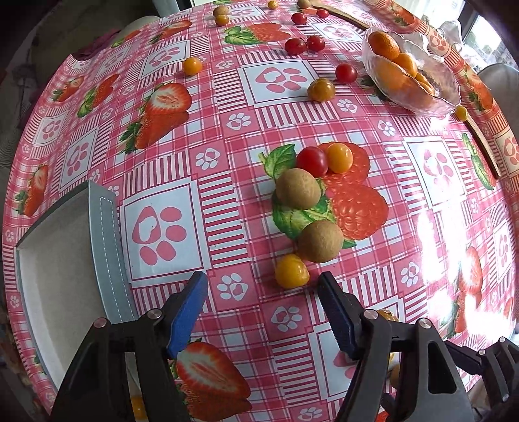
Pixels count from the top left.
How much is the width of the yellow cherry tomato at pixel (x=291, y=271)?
0.019m
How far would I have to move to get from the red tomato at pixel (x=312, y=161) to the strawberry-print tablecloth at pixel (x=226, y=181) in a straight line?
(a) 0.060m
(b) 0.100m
a
